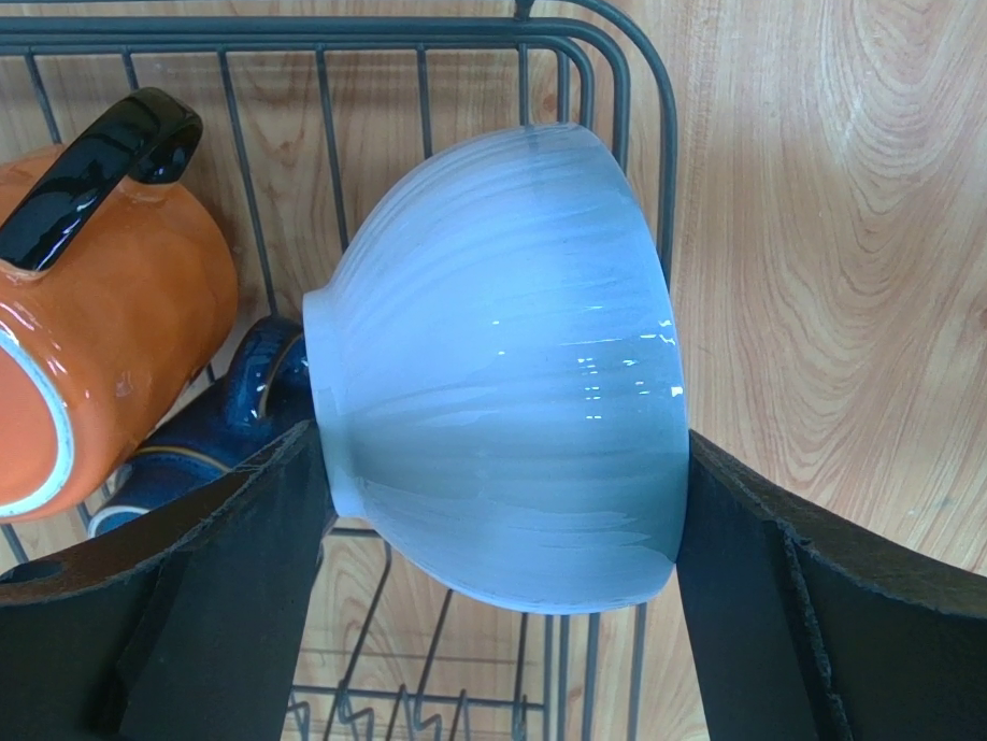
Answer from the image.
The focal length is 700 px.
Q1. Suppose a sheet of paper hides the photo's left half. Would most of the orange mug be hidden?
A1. yes

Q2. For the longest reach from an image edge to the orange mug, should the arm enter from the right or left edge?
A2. right

